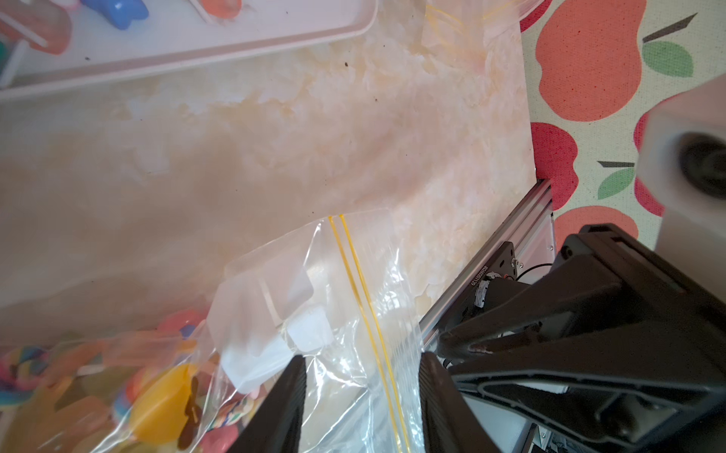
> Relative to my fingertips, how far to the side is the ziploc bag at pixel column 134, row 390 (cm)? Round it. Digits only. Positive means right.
-9
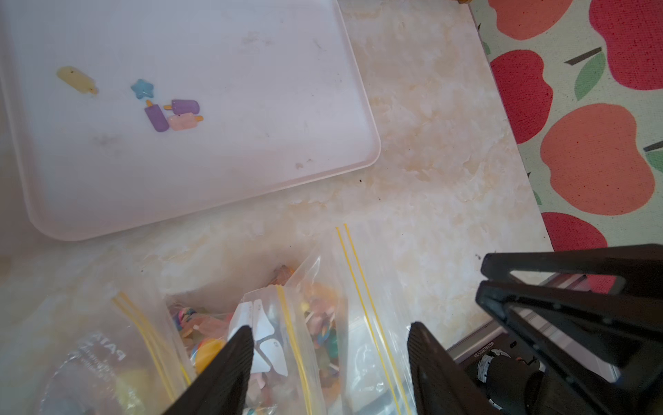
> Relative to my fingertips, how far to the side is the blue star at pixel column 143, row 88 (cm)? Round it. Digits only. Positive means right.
-20
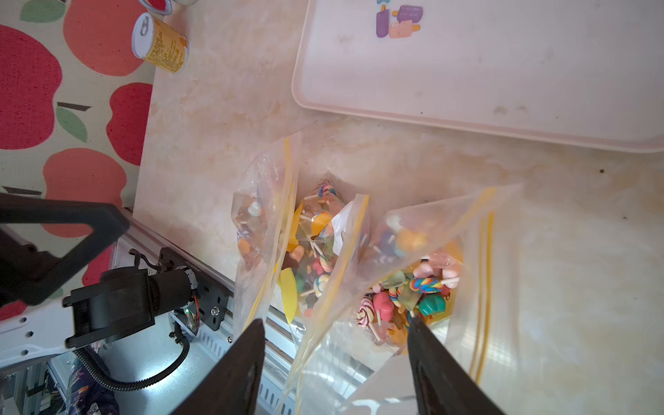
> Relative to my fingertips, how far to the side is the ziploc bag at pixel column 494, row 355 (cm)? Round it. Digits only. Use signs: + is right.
+15
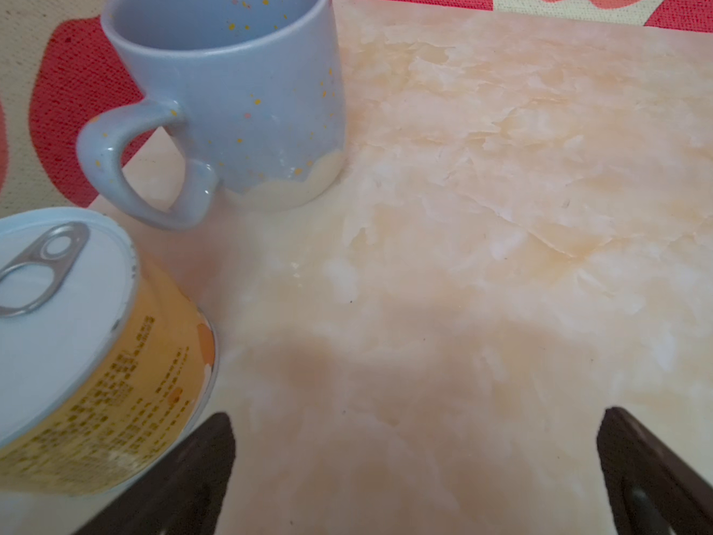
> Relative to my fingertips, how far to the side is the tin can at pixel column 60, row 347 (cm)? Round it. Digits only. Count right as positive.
-10
